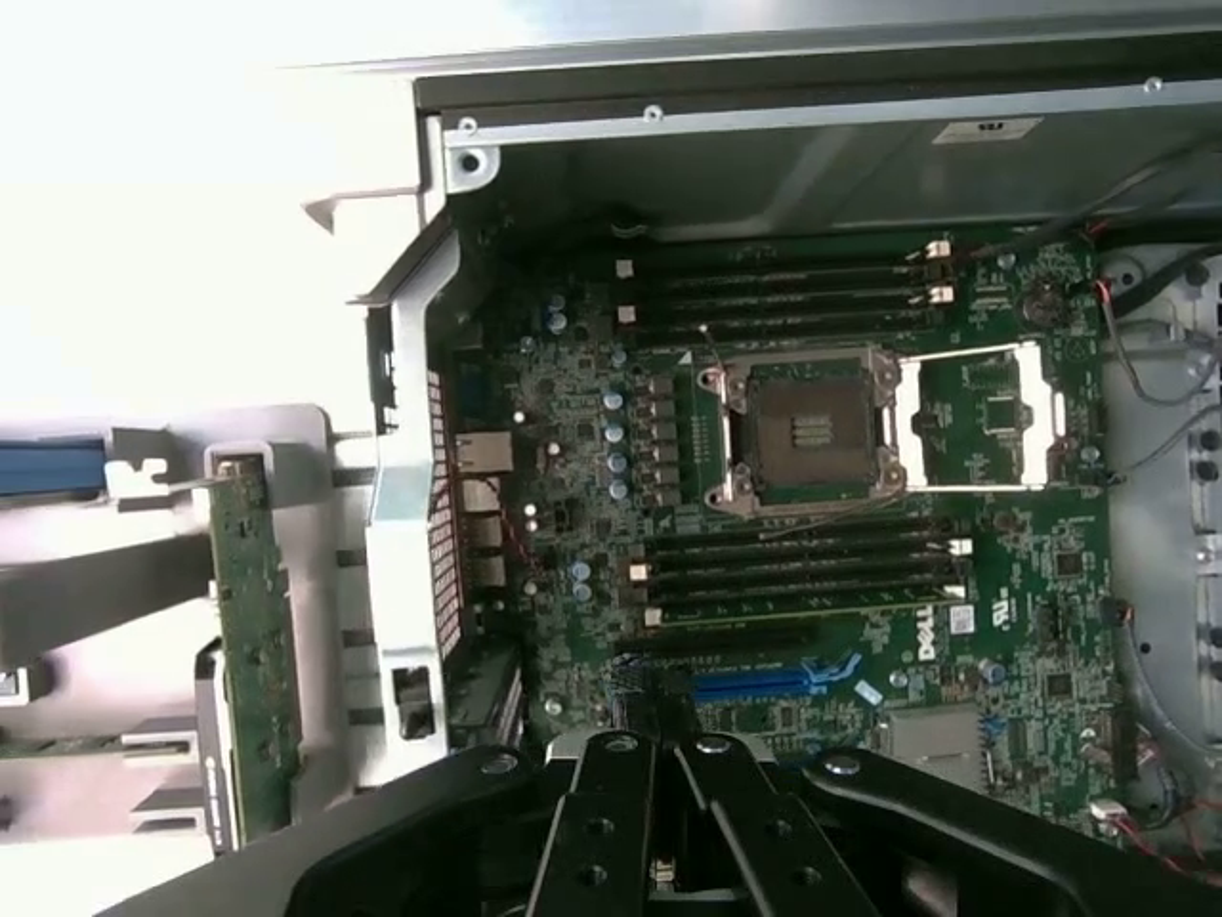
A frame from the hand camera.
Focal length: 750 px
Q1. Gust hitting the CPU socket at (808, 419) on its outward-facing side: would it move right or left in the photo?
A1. Left

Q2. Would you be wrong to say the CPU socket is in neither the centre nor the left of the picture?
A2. No

